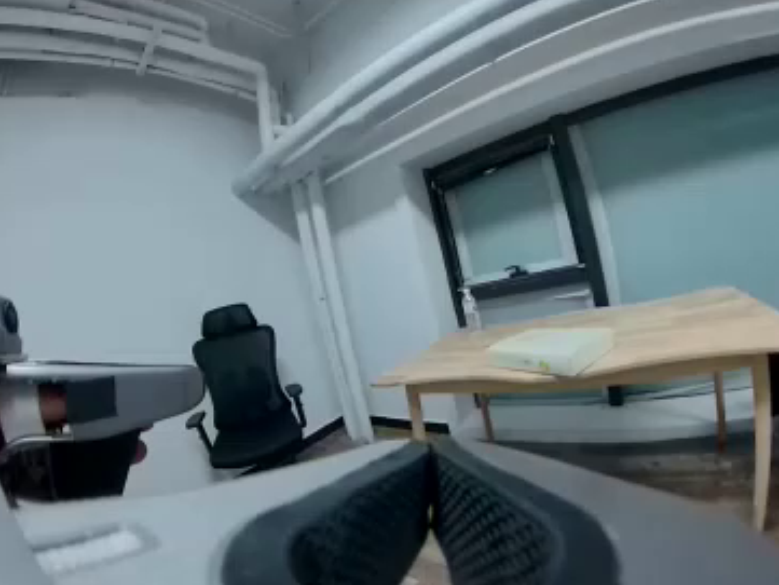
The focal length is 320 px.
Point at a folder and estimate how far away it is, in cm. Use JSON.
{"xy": [549, 355], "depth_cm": 85.2}
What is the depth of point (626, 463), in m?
1.331
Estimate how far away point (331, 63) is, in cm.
206.9
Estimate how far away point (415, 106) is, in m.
1.745
